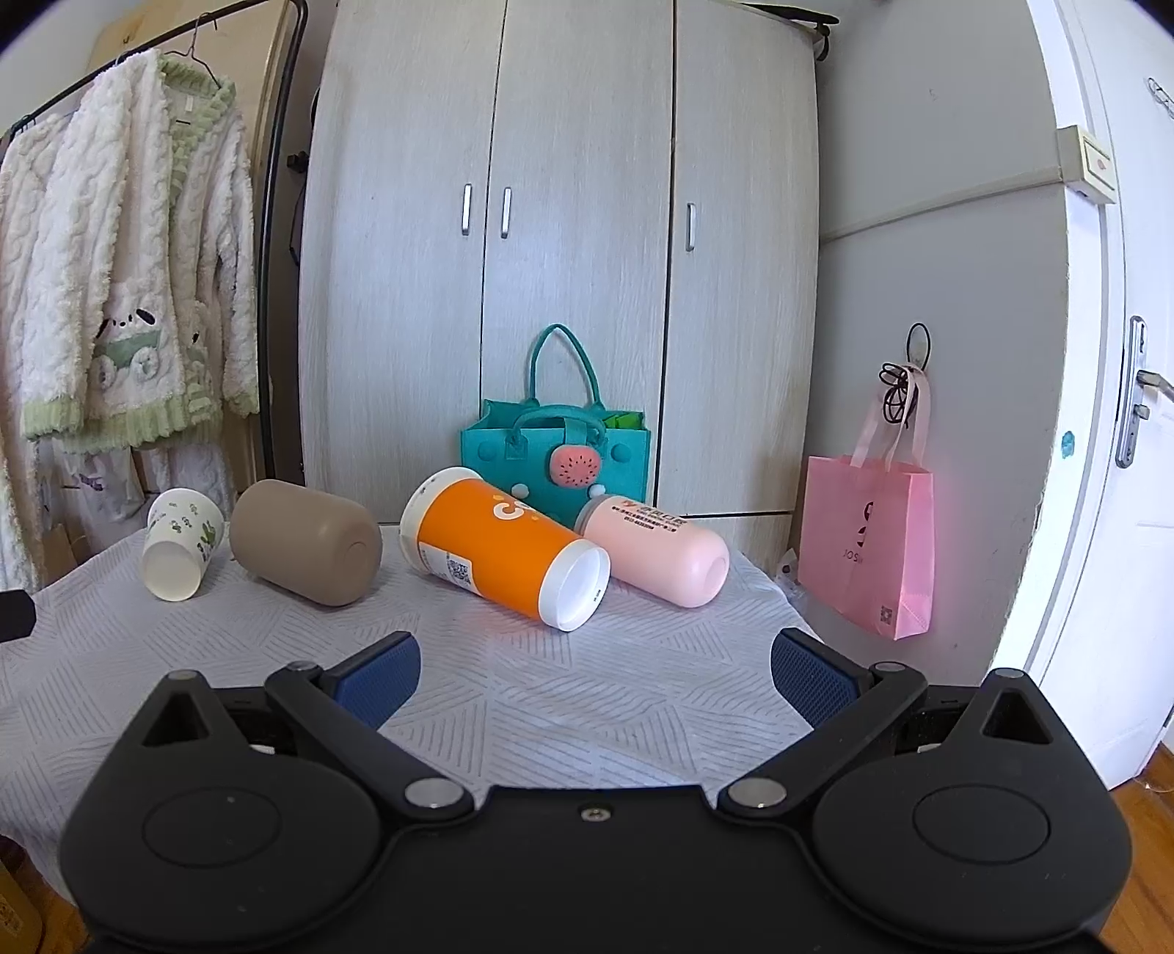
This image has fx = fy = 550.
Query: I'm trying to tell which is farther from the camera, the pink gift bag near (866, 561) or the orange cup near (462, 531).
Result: Of the pink gift bag near (866, 561) and the orange cup near (462, 531), the more distant from the viewpoint is the pink gift bag.
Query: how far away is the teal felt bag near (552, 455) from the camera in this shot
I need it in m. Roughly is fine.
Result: The estimated depth of the teal felt bag near (552, 455) from the camera is 0.82 m.
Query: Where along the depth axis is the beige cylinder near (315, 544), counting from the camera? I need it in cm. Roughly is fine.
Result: Seen from the camera, the beige cylinder near (315, 544) lies at a depth of 32 cm.
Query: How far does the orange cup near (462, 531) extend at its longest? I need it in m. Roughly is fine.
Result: At full length, the orange cup near (462, 531) measures close to 0.15 m.
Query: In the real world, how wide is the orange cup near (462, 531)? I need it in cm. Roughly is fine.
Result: From the image, the width of the orange cup near (462, 531) is estimated at 7 cm.
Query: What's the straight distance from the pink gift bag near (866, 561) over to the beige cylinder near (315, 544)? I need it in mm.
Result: The segment joining the pink gift bag near (866, 561) and the beige cylinder near (315, 544) has a length of 798 mm.
